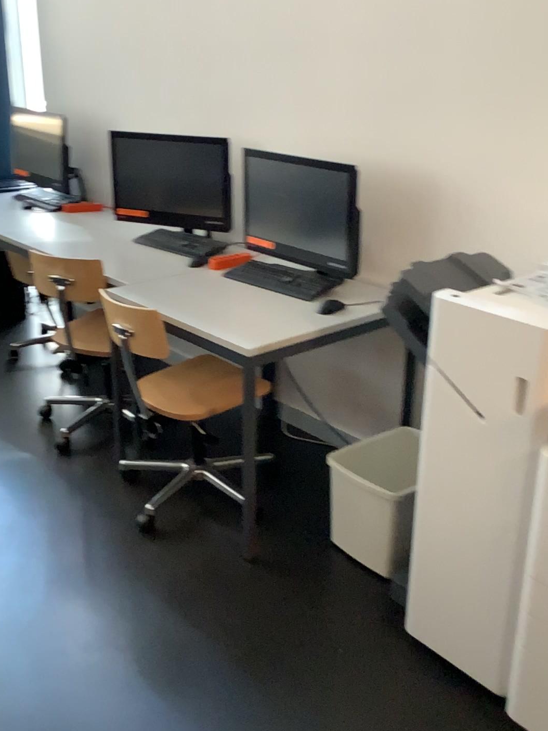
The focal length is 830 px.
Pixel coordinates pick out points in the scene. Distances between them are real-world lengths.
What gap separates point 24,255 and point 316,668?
212 cm

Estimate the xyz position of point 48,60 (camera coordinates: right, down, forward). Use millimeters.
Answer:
(-1297, -1747, 4679)

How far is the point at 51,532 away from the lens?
280 centimetres

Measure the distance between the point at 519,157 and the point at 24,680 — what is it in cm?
202

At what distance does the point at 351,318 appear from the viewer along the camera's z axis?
2.64m

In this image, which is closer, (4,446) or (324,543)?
(324,543)

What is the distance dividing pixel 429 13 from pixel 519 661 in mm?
1916

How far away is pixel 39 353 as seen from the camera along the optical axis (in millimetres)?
4231

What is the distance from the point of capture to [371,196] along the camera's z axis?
9.72ft

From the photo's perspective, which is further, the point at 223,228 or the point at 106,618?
the point at 223,228

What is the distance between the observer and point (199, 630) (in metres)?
2.36

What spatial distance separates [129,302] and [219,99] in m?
1.17

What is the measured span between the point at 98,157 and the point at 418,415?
2398 mm

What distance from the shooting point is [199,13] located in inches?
137

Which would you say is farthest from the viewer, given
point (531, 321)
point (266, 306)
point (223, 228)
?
point (223, 228)

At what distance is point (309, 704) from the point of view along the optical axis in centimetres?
211

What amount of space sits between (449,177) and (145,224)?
164 cm

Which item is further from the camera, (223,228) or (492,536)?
(223,228)

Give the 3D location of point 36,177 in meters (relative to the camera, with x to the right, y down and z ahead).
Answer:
(-1.28, -1.01, 4.41)

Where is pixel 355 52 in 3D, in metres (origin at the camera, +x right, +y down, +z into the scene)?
(0.29, -1.10, 2.86)

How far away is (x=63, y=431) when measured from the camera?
11.3 ft

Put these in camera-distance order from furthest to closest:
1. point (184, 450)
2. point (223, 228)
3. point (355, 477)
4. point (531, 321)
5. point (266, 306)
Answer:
point (223, 228) > point (184, 450) > point (266, 306) > point (355, 477) > point (531, 321)

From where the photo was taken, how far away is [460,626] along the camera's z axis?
6.93ft
